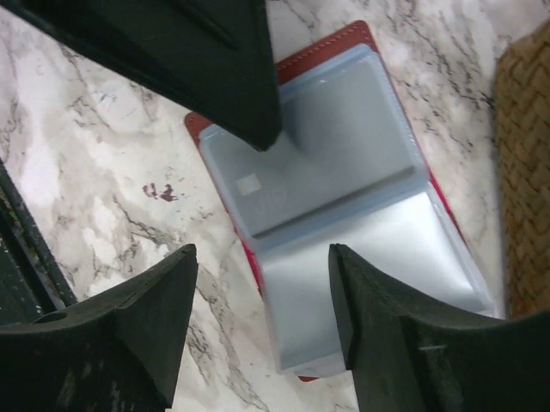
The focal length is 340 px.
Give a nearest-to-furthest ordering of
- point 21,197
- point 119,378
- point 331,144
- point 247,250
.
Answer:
point 119,378
point 331,144
point 247,250
point 21,197

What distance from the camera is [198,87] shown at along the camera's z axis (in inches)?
4.09

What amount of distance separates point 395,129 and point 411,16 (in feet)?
0.183

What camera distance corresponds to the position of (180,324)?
4.53 inches

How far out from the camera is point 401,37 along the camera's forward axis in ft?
0.526

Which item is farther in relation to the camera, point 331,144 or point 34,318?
point 34,318

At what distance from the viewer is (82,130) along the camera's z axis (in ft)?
0.659

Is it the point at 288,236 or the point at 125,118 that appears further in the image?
the point at 125,118

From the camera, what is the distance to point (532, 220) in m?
0.128

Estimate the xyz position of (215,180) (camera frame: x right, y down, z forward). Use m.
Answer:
(-0.032, -0.014, 0.172)

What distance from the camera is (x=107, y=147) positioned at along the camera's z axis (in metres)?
0.199

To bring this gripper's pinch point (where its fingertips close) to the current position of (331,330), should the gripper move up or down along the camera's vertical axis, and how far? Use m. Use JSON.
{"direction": "down", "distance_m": 0.038}

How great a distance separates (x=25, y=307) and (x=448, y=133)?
0.282 metres

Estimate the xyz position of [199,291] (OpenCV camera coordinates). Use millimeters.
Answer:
(-46, 49, 197)

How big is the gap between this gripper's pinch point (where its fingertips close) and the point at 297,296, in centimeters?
3.6

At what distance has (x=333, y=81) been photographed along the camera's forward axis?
155 mm

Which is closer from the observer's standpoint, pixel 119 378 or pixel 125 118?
pixel 119 378

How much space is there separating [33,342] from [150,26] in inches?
3.23

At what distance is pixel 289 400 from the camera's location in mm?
194

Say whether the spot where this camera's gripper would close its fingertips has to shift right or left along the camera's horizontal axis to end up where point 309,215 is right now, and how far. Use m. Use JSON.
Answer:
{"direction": "right", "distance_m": 0.022}

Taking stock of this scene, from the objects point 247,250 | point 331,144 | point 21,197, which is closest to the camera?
point 331,144

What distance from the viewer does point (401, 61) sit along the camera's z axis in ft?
0.530

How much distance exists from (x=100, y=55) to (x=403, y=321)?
94 millimetres

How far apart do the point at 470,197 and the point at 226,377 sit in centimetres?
16.8

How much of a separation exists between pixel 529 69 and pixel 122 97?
19.5 cm

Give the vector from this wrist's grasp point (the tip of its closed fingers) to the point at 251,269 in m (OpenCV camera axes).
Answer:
(-0.009, 0.015, 0.040)

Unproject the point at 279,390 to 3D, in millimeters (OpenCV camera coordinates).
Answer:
(1, 106, 194)
